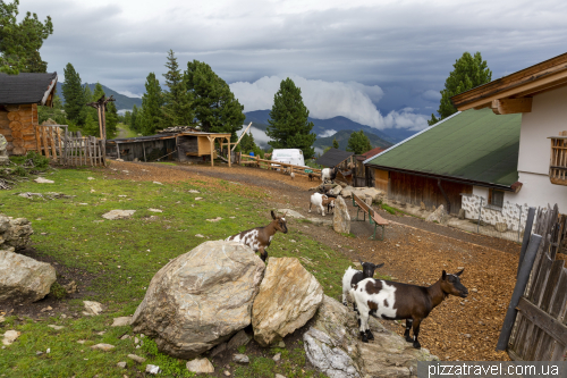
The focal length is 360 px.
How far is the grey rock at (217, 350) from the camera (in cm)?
591.0
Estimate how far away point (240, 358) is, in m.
5.809
